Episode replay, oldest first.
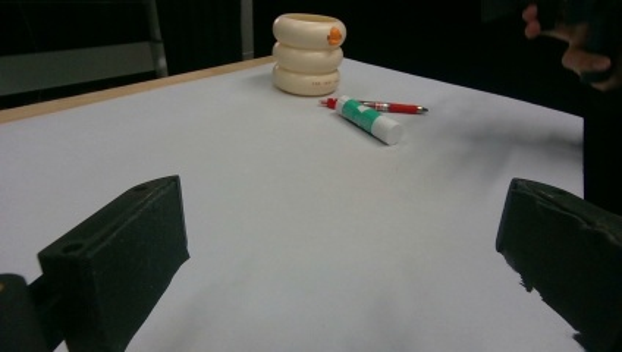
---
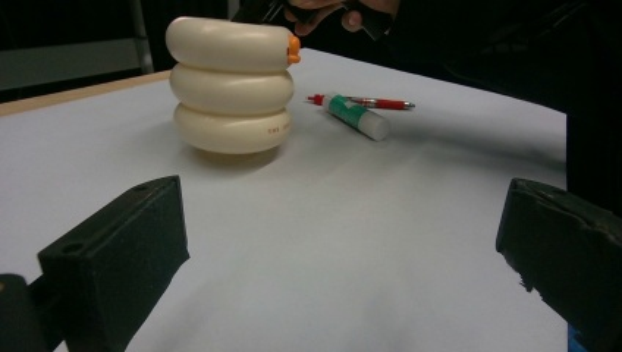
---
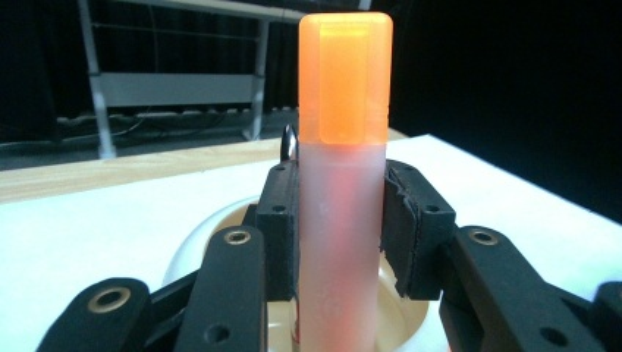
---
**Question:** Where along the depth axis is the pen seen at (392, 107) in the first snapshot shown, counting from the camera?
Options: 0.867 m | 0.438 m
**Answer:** 0.438 m

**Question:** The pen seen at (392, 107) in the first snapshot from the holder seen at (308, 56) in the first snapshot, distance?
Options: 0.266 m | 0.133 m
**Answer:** 0.133 m

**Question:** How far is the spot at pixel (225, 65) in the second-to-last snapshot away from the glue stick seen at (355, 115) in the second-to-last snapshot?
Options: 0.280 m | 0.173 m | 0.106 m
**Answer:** 0.173 m

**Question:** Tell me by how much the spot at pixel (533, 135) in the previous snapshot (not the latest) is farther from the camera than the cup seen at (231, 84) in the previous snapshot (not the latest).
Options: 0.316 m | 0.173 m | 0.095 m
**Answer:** 0.173 m

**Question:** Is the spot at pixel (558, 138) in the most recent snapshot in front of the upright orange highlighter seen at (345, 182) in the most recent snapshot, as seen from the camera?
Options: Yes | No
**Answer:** No

